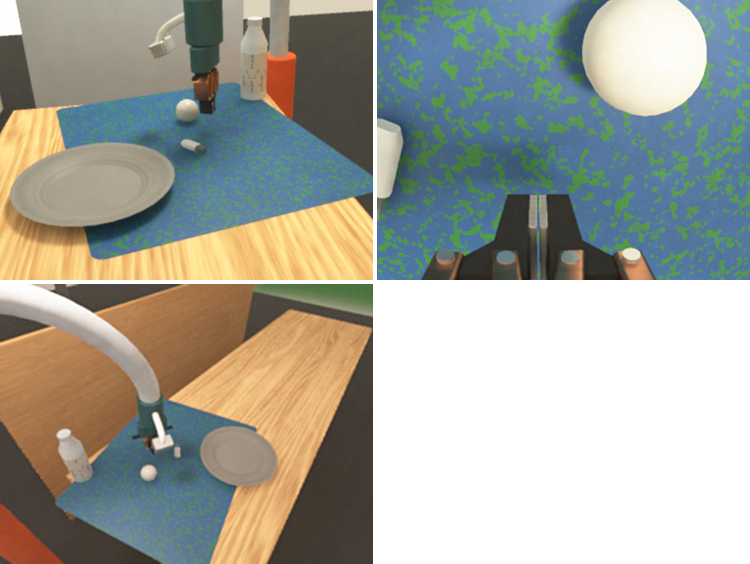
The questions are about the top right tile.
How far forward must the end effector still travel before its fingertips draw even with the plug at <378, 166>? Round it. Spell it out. three centimetres
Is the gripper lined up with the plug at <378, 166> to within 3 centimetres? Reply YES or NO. NO
